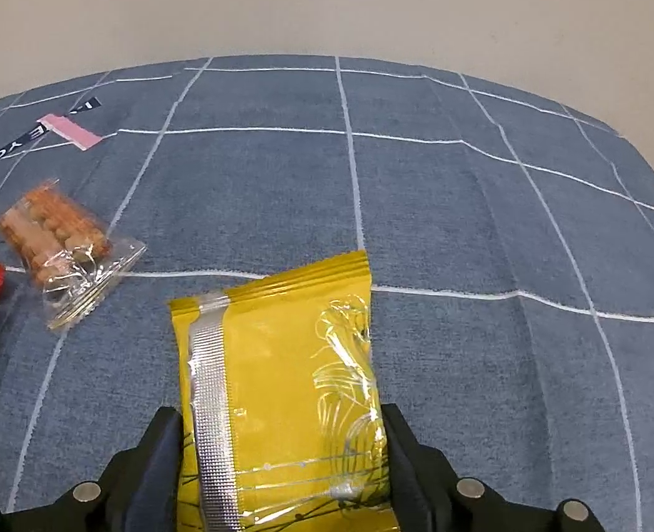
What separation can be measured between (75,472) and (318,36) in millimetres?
393

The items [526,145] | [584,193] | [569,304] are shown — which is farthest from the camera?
[526,145]

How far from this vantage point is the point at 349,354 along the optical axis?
110 mm

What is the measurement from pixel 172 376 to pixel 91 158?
0.180m

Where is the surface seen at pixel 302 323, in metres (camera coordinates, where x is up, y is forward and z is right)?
(-0.017, 0.115, -0.007)

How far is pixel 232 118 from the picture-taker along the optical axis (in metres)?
0.251

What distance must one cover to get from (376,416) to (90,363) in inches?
4.26

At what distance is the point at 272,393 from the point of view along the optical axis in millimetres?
104

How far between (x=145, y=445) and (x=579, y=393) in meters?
0.164

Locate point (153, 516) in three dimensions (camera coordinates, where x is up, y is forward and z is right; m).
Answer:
(-0.058, 0.070, -0.040)

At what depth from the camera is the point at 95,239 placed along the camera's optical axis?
152 millimetres

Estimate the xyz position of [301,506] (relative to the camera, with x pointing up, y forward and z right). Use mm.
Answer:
(-63, 88, -5)

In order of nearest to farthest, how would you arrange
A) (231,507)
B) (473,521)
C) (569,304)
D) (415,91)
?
(473,521)
(231,507)
(569,304)
(415,91)

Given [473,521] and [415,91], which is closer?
[473,521]

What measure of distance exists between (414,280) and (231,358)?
0.088 metres

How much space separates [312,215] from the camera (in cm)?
18.7

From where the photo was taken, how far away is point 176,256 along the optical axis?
0.164m

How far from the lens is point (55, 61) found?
325 mm

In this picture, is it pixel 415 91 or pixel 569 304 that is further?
pixel 415 91

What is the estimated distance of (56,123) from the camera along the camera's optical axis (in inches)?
10.34

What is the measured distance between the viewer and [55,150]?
0.757 ft

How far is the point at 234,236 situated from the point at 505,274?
0.424 ft

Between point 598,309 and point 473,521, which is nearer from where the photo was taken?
point 473,521
